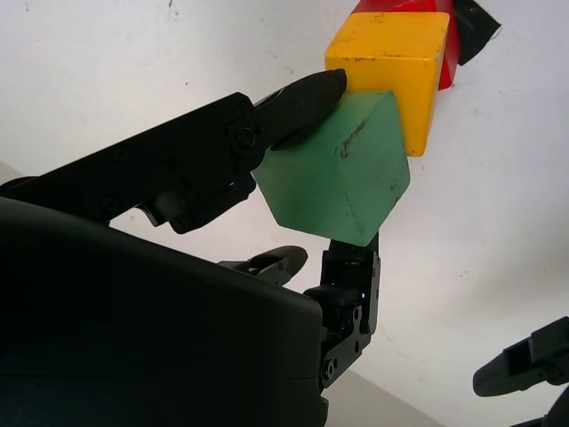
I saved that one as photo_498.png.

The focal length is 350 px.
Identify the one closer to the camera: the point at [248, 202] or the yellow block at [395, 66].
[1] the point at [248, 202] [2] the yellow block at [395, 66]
[2] the yellow block at [395, 66]
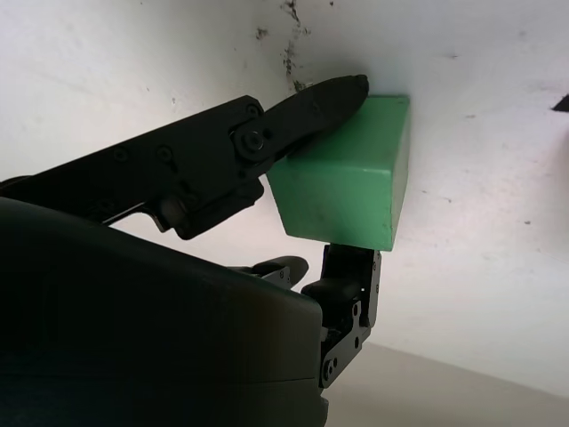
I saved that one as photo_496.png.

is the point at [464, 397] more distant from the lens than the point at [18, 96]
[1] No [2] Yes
[2] Yes
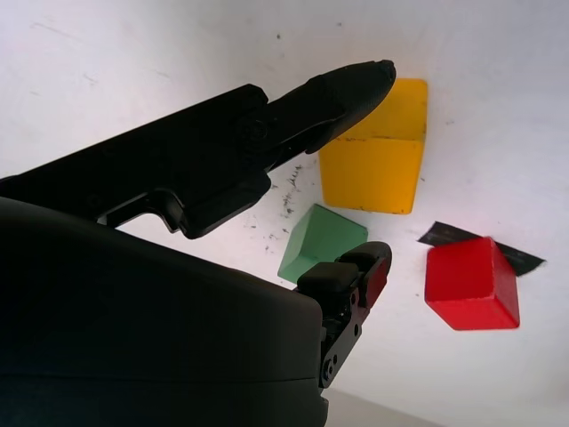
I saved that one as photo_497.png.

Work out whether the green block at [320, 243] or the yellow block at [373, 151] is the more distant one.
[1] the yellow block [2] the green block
[2] the green block
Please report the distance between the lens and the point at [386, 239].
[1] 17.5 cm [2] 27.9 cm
[2] 27.9 cm
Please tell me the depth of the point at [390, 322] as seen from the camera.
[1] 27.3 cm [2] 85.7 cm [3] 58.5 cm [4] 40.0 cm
[4] 40.0 cm
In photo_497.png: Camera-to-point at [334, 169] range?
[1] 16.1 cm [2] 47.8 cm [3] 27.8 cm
[1] 16.1 cm
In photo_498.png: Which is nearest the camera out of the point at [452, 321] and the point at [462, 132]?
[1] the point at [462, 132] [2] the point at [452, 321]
[1] the point at [462, 132]
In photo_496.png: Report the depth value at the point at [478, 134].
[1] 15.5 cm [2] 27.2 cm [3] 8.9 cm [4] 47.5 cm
[1] 15.5 cm
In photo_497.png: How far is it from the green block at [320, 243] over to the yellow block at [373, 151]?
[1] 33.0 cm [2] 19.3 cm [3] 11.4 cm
[3] 11.4 cm
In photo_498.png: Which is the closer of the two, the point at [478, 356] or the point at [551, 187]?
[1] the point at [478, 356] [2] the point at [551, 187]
[2] the point at [551, 187]
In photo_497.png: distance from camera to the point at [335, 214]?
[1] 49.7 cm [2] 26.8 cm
[2] 26.8 cm
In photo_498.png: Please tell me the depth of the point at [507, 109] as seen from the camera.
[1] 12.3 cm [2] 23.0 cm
[2] 23.0 cm
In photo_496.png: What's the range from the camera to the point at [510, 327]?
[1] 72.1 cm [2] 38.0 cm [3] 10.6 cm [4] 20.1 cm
[2] 38.0 cm
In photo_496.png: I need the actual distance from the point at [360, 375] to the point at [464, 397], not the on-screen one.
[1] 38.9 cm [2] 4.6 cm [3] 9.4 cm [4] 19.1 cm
[4] 19.1 cm
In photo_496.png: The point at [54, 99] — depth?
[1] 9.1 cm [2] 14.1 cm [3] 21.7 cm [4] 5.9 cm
[3] 21.7 cm
